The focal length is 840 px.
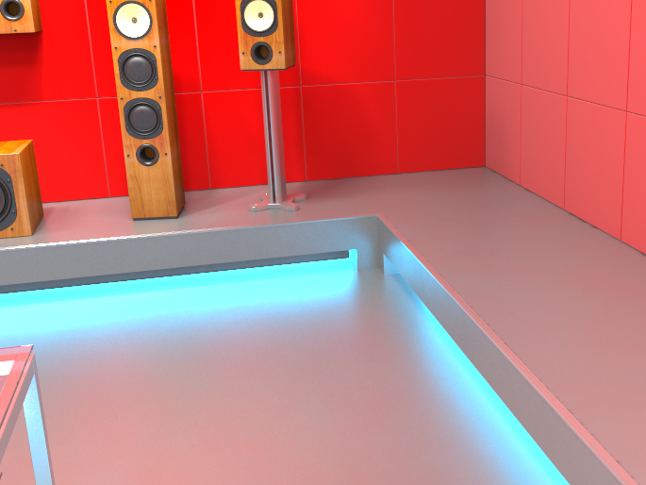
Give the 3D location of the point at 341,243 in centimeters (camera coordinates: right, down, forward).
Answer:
(9, 1, 372)

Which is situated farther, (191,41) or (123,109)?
(191,41)

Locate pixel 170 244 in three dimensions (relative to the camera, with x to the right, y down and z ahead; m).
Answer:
(-0.64, 0.01, 3.59)

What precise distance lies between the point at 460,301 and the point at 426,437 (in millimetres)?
485

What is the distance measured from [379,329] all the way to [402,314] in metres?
0.17

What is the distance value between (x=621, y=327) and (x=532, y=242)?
870 millimetres

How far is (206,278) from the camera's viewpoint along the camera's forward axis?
12.4 feet

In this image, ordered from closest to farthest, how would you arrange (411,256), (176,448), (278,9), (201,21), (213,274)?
1. (176,448)
2. (411,256)
3. (278,9)
4. (213,274)
5. (201,21)

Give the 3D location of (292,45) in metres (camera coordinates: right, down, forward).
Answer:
(-0.14, -0.90, 3.81)

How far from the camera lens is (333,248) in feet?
12.2

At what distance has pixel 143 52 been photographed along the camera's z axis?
11.8 ft

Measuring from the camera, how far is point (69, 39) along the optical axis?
4.05 meters

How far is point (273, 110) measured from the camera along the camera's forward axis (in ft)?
12.4

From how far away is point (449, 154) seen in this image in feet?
14.8

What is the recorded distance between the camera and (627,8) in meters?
2.93

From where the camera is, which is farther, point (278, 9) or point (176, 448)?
point (278, 9)

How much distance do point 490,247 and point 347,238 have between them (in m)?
0.77

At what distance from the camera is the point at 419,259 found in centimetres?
308

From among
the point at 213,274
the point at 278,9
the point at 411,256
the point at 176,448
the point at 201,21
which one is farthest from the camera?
the point at 201,21

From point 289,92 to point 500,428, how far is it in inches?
94.8

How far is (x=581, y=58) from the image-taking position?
10.9 feet

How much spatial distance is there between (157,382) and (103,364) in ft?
0.88

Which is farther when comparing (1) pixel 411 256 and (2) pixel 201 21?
(2) pixel 201 21
